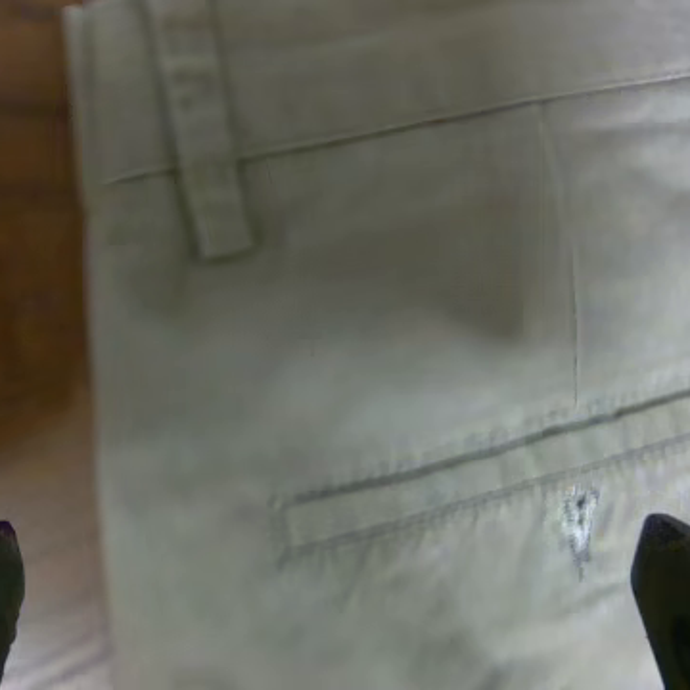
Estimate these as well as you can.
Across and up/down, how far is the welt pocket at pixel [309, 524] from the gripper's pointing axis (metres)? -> 0.003 metres left, 0.025 metres down.
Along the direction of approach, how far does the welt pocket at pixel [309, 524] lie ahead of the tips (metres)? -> Roughly 0.039 metres.
